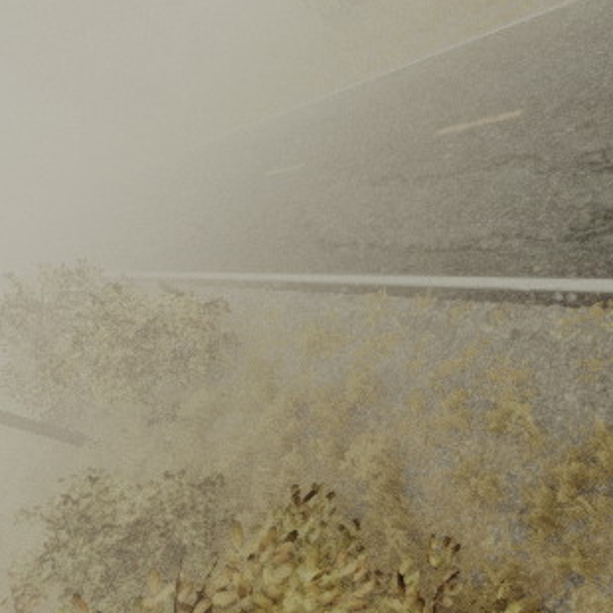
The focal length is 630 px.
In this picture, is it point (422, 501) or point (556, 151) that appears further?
point (556, 151)

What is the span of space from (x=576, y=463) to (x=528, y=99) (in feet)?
23.5

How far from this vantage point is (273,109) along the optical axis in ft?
79.0

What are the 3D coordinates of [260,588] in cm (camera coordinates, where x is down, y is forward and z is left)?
(176, 420, 26)

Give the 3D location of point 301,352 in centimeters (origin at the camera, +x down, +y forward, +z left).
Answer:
(80, 1162, 3)

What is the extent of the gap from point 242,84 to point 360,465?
25384 millimetres

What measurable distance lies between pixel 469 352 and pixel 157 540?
5021 mm

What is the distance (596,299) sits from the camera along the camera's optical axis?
7.21 metres

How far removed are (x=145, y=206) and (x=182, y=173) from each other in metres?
2.25

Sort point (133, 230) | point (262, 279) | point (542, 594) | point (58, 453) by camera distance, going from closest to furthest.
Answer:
point (542, 594) → point (262, 279) → point (58, 453) → point (133, 230)

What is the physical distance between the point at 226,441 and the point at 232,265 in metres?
5.75

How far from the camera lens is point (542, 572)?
5961 millimetres

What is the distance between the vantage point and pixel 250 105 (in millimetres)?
27143

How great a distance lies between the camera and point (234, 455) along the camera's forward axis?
10398 millimetres

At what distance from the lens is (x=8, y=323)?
1466 centimetres

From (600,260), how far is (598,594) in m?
3.80

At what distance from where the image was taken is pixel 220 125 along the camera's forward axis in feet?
93.6

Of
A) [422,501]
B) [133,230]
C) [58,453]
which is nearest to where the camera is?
[422,501]

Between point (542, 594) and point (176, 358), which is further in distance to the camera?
point (176, 358)

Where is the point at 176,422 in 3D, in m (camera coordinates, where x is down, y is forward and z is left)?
(2.12, 12.46, 2.34)

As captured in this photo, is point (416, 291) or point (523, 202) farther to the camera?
point (416, 291)

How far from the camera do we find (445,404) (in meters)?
7.99

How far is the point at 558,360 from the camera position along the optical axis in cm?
723
